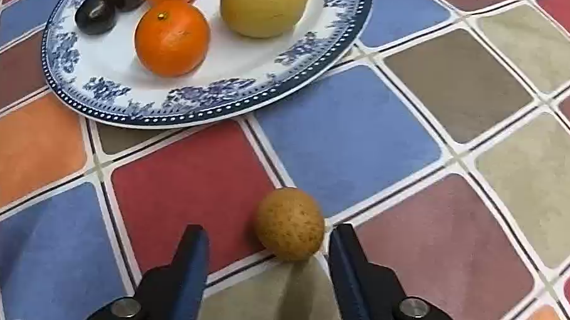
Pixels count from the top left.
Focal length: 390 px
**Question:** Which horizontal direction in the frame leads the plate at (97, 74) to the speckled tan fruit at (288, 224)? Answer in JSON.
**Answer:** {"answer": "right"}

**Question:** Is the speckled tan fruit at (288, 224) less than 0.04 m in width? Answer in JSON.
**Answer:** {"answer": true}

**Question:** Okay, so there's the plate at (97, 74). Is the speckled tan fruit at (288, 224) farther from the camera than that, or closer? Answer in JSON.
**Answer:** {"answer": "closer"}

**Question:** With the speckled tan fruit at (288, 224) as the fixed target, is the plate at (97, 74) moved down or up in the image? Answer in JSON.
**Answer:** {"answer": "down"}

